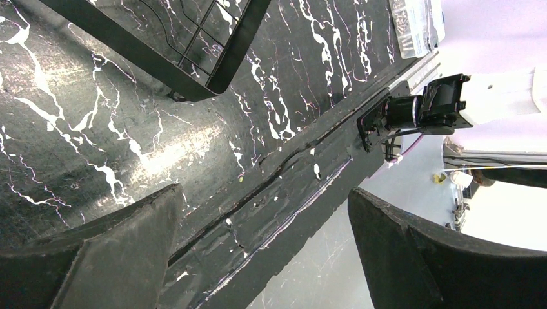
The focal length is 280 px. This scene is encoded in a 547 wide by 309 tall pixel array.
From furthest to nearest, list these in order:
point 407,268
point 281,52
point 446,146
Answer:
point 446,146, point 281,52, point 407,268

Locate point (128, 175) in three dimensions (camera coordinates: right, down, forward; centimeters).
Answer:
(-13.2, 1.7, 26.2)

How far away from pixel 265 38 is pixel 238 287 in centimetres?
31.7

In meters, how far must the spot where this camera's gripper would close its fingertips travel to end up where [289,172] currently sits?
0.255

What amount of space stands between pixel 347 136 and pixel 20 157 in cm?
42.8

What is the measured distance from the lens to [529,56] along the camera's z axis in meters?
0.578

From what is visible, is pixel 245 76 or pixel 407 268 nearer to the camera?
pixel 407 268

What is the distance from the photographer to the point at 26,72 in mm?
212

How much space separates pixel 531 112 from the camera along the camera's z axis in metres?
0.364

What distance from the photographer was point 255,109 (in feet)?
1.160

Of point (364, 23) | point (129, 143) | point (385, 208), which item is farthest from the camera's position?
point (364, 23)

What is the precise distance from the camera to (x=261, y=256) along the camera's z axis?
371mm

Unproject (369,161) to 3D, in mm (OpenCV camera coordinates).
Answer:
(192, 8, 527)

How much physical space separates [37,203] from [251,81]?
0.246m

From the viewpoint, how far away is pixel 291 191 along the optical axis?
405mm

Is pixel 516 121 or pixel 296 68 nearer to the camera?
pixel 296 68

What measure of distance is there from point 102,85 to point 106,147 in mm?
54

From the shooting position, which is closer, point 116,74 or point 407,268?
point 407,268

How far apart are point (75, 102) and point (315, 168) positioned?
318 millimetres

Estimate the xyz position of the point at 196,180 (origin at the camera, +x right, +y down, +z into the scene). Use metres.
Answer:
(-0.079, 0.026, 0.307)

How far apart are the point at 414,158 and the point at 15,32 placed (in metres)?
0.703

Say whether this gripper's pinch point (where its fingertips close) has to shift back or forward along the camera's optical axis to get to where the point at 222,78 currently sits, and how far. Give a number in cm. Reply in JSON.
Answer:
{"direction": "forward", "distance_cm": 10.6}

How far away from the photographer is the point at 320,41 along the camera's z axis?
1.395 feet

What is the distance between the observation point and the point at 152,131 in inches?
10.80

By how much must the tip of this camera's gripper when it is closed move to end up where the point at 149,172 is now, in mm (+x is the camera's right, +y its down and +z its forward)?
(-115, -2, 125)

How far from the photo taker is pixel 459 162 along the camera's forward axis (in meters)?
0.770

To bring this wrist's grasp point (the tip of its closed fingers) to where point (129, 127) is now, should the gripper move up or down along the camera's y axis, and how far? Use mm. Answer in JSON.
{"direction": "up", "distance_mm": 45}
